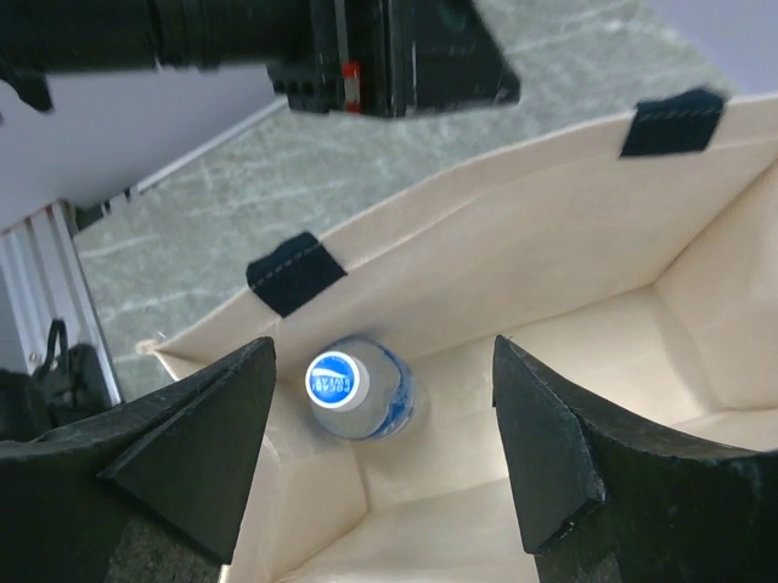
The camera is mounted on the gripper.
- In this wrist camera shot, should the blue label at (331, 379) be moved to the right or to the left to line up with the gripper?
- Right.
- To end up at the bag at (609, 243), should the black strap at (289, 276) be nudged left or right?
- Right.
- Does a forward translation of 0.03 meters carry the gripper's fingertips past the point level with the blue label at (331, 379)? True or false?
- False.
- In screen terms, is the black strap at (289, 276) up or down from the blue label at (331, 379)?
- Up.
